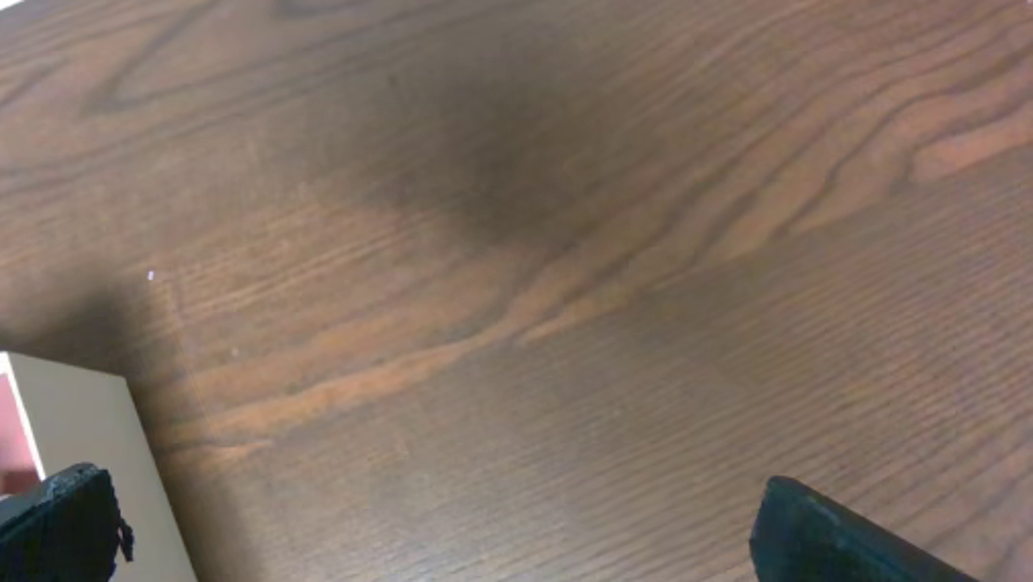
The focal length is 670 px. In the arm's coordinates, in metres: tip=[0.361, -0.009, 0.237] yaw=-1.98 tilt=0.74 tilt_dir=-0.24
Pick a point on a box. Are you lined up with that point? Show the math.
Box: at (35, 413)
Spot straight below the gripper: (502, 501)
Error right in the picture ≈ -0.193 m
Error up in the picture ≈ 0.034 m
Picture right, in the arm's axes = (cos(yaw), sin(yaw)) = (cos(-1.98), sin(-1.98)) = (-0.398, -0.917)
Picture up, in the arm's axes = (-sin(yaw), cos(yaw)) = (0.917, -0.398)
Move = error right * picture right + error up * picture up = -0.193 * (-0.398, -0.917) + 0.034 * (0.917, -0.398) = (0.108, 0.163) m
Goal = tip + move = (0.361, -0.009) + (0.108, 0.163) = (0.469, 0.154) m
Length of the move = sqrt(0.108^2 + 0.163^2) = 0.196 m
Lined up (within 0.02 m)? 0.196 >= 0.02, so no
